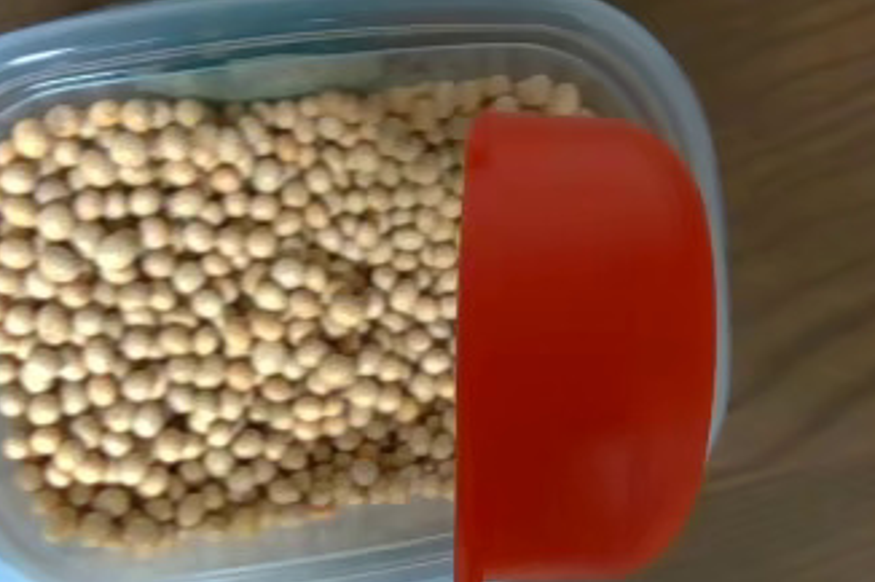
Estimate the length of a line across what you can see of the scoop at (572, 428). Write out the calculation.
True span ≈ 2.8 cm
Opposite edges: (458, 427), (708, 431)
Span in the image = sqrt((708 - 458)^2 + (431 - 427)^2) = 250 px
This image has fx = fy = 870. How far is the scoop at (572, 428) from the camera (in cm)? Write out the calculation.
Depth = focal length * true span / span in the image = 870 * 2.8 / 250 = 9.7 cm
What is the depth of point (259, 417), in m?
0.19
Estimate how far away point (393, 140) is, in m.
0.19
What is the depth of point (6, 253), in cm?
16.6
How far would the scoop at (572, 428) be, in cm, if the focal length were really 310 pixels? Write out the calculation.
Depth = focal length * true span / span in the image = 310 * 2.8 / 250 = 3.5 cm
